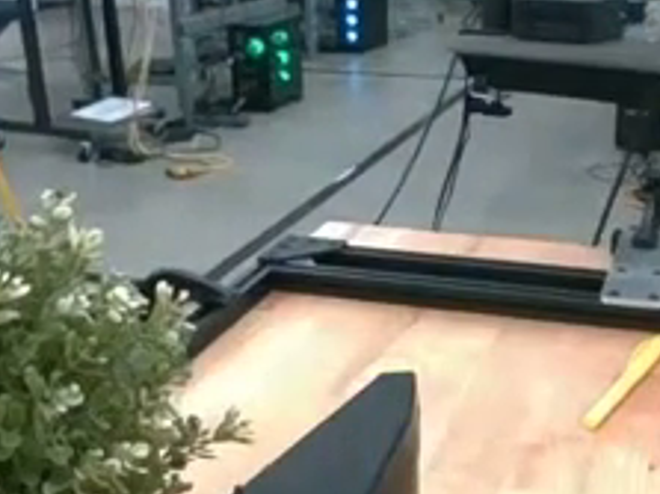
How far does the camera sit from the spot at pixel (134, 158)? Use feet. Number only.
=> 14.4
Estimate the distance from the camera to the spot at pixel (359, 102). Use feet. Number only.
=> 17.0
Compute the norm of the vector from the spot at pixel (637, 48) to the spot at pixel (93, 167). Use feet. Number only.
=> 11.3
